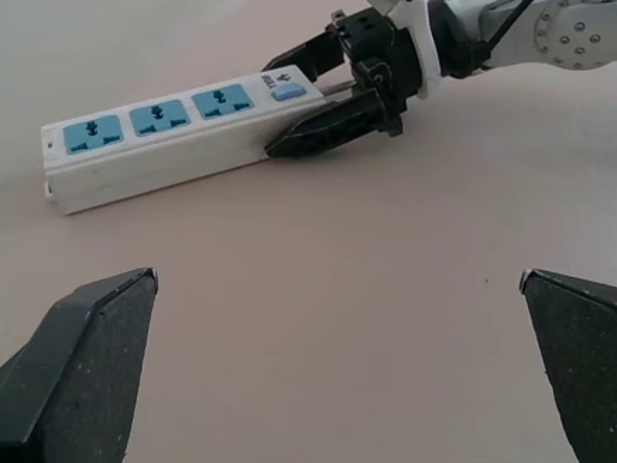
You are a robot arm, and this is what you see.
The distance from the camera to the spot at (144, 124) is 0.347 meters.
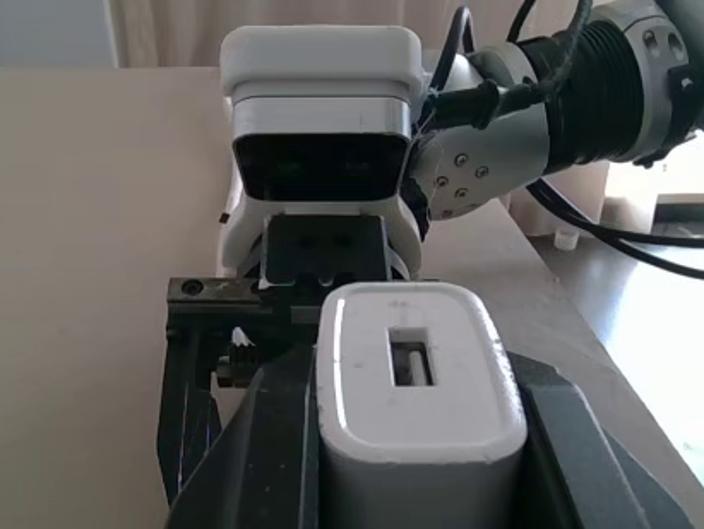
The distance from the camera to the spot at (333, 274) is 0.196 meters.
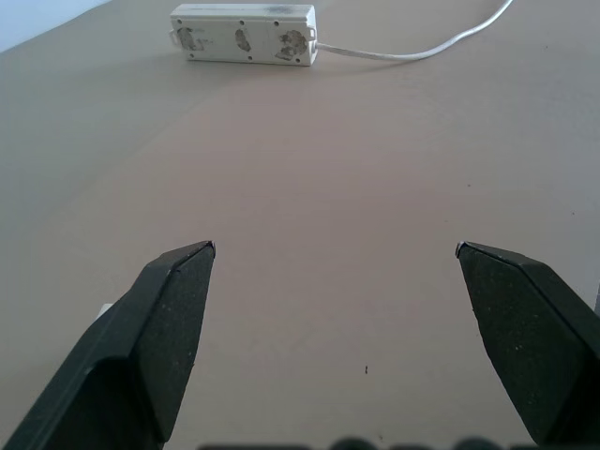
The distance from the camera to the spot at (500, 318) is 0.083 meters.
